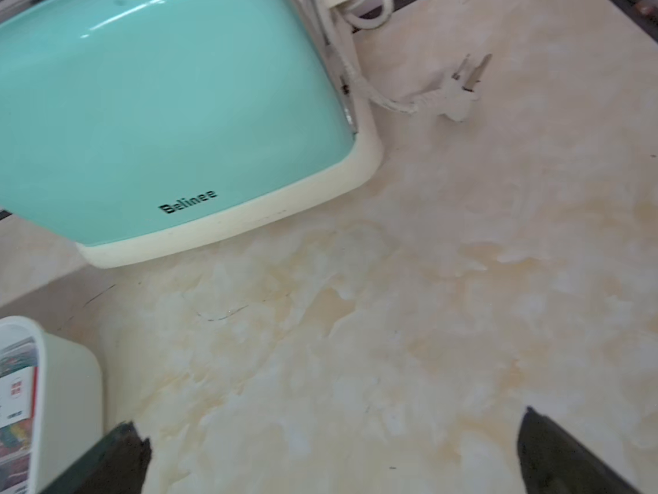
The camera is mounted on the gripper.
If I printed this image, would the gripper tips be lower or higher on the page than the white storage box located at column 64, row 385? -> lower
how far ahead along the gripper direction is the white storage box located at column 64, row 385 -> 5.4 inches
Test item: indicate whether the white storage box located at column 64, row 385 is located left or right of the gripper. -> left
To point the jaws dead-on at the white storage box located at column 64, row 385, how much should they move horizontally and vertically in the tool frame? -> left: 7.6 inches; down: 5.2 inches
